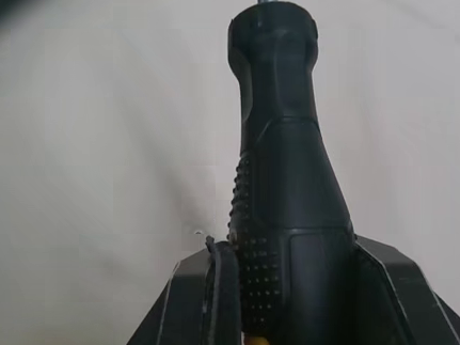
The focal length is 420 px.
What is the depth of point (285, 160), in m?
0.08
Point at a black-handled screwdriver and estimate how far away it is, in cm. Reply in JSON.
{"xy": [290, 237], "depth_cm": 7.9}
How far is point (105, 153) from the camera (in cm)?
16.1
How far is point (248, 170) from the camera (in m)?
0.09
